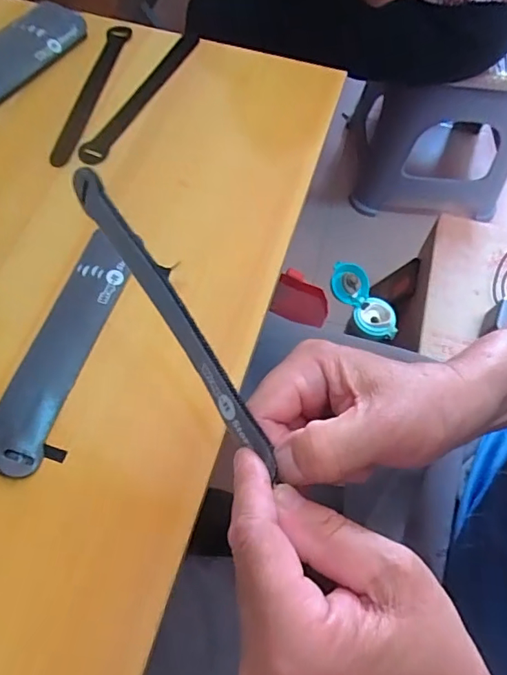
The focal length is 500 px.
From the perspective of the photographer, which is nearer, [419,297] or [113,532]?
[113,532]

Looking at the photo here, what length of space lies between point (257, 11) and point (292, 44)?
0.061 m

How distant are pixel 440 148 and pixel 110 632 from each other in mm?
1199

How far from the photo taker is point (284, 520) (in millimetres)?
208

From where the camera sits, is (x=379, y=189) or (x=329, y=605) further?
(x=379, y=189)

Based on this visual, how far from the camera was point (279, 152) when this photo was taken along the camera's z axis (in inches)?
29.83

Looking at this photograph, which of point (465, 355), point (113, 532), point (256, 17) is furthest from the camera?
point (256, 17)

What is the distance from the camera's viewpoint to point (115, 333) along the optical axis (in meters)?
0.376

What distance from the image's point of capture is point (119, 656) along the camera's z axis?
0.976 feet

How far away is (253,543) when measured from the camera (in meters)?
0.190

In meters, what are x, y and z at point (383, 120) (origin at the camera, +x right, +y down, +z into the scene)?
(0.263, -0.437, 1.006)

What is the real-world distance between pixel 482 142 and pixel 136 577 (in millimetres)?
1212

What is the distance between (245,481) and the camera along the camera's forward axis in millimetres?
215

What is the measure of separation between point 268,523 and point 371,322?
0.557 metres

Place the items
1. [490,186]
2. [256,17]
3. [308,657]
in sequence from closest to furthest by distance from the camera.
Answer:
[308,657] < [256,17] < [490,186]

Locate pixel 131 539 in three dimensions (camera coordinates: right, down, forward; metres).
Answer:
(-0.082, 0.136, 0.336)

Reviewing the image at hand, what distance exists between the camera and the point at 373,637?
6.85 inches

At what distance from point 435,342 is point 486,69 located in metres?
0.424

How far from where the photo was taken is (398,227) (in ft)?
3.500

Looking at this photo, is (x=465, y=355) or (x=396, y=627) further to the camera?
(x=465, y=355)

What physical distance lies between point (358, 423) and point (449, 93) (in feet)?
2.639

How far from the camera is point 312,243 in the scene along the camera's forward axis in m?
1.115

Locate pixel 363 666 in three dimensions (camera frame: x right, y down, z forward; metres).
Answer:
(0.037, 0.111, 0.169)
